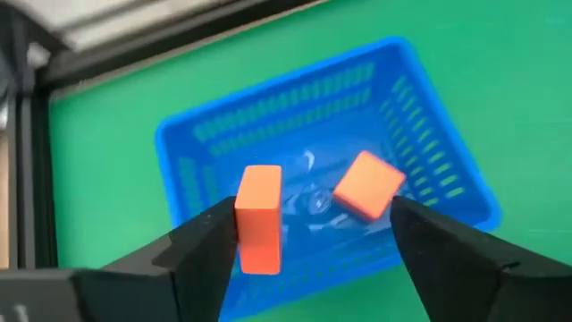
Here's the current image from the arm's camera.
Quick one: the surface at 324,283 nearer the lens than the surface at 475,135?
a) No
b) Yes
b) Yes
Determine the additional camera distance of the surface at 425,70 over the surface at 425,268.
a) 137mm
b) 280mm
a) 137mm
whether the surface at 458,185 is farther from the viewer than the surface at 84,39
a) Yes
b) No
b) No
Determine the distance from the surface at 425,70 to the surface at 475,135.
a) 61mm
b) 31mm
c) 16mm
a) 61mm
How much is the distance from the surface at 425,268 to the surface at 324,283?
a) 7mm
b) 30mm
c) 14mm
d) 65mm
d) 65mm
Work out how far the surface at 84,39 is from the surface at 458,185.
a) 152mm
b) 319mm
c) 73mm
b) 319mm
